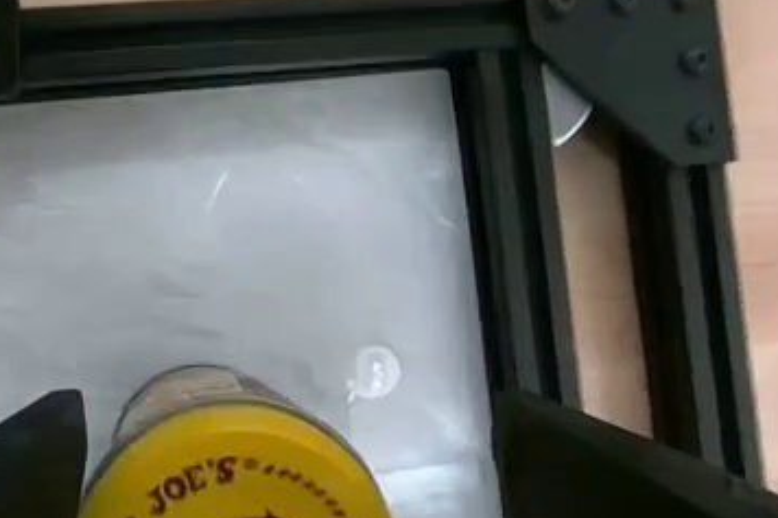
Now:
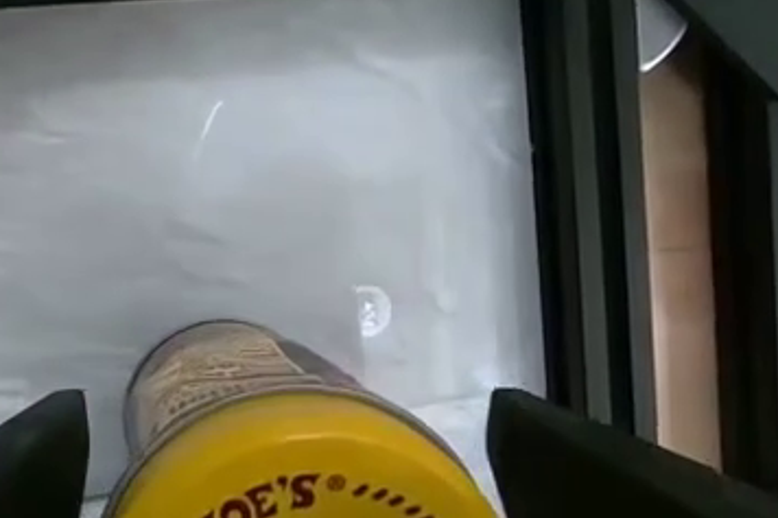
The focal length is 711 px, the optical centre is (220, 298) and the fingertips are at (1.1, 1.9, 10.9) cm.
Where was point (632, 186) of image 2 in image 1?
[552, 242]
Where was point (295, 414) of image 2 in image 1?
[223, 414]
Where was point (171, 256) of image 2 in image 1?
[157, 311]
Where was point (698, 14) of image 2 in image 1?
[600, 97]
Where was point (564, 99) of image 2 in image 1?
[491, 170]
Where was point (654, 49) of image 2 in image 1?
[564, 126]
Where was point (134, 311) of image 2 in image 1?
[121, 359]
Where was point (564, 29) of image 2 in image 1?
[486, 111]
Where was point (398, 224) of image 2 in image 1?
[358, 279]
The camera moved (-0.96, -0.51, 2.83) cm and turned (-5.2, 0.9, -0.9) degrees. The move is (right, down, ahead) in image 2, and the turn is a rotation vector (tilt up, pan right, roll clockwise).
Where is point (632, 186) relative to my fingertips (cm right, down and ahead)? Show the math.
Match in image 1: (552, 242)
Lens distortion: small
Without the rotation = (552, 242) rotated by (5.2, -0.9, 0.9) degrees = (543, 182)
Parallax in x = 543 - 632 = -89 px
Pixels from centre = 543 - 220 = 323 px
Depth = (focal length × move right - pixels from centre × move ahead) / parallax = (711 × (-0.96) - 323 × 2.83) / (-89) = (-682.56 - 914.09) / (-89) = -1596.65 / (-89) = 17.9 cm
Right of the camera ≈ 10.5 cm
Down from the camera ≈ -2.9 cm
Offset = (right, down, depth) - fingertips = (10.5, -2.9, 17.9) - (1.1, 1.9, 10.9) = (9.4, -4.8, 7.0) cm
Between the fingers? no
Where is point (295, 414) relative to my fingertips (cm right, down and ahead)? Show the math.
Match in image 1: (223, 414)
Lens distortion: small
Without the rotation = (223, 414) rotated by (5.2, -0.9, 0.9) degrees = (211, 348)
Parallax in x = 211 - 295 = -84 px
Pixels from centre = 211 - 220 = -9 px
Depth = (focal length × move right - pixels from centre × move ahead) / parallax = (711 × (-0.96) - (-9) × 2.83) / (-84) = (-682.56 - (-25.47)) / (-84) = -657.09 / (-84) = 7.8 cm
Right of the camera = (x - centre x) × depth / focal length = (295 - 220) × 7.8 / 711 = 0.8 cm
Down from the camera = (y - centre y) × depth / focal length = (414 - 298) × 7.8 / 711 = 1.3 cm
Offset = (right, down, depth) - fingertips = (0.8, 1.3, 7.8) - (1.1, 1.9, 10.9) = (-0.3, -0.6, -3.1) cm
Between the fingers? maybe
